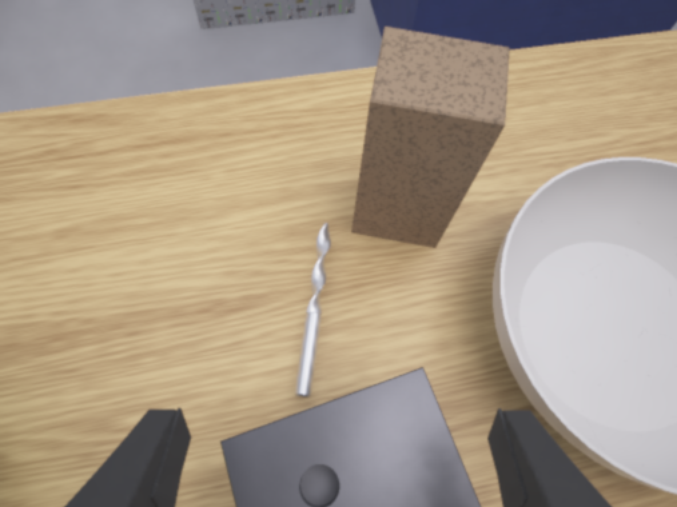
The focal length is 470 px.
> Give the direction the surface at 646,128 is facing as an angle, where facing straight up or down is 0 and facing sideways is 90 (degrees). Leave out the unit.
0
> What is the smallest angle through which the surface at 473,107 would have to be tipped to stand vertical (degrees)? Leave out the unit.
90
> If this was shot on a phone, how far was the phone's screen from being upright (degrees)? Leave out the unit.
67
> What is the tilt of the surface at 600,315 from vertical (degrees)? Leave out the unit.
90
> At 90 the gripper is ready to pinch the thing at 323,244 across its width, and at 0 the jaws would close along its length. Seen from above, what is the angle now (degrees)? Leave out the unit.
84
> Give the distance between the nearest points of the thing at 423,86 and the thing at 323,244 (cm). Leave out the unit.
1.2
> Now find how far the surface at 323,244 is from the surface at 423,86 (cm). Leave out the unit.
10.7
